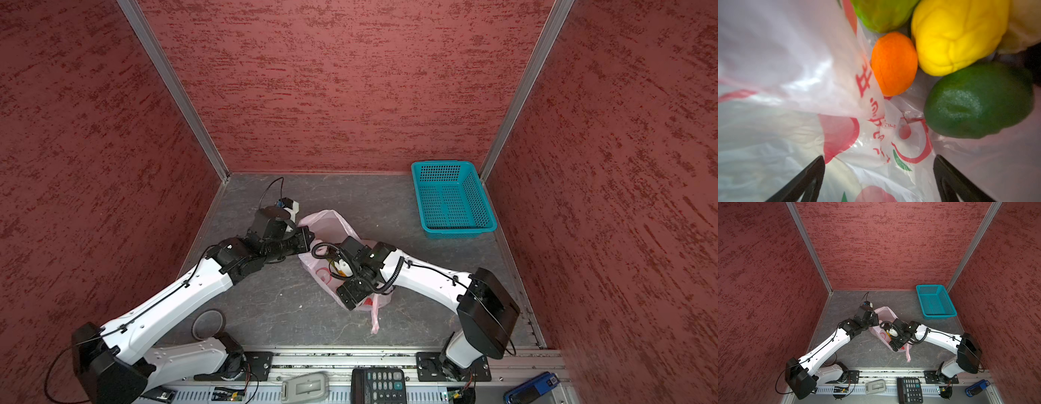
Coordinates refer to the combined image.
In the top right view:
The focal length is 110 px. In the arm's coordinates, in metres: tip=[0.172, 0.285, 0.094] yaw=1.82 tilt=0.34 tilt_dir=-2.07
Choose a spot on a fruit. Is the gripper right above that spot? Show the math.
Fruit: pixel (945, 57)
Where the gripper would land: (889, 121)
Offset right in the image ≈ 0.049 m
Offset up in the image ≈ 0.078 m
Image right, in the arm's axes = (cos(yaw), sin(yaw)) = (cos(1.82), sin(1.82)) = (-0.247, 0.969)
Image up, in the arm's axes = (-sin(yaw), cos(yaw)) = (-0.969, -0.247)
Move = offset right × image right + offset up × image up = 0.049 × (-0.247, 0.969) + 0.078 × (-0.969, -0.247) = (-0.088, 0.028) m
Target = tip + move = (0.172, 0.285) + (-0.088, 0.028) = (0.084, 0.313) m
Distance to move = √((-0.088)² + 0.028²) = 0.092 m
Lined up (within 0.02 m)? 0.092 ≥ 0.02, so no
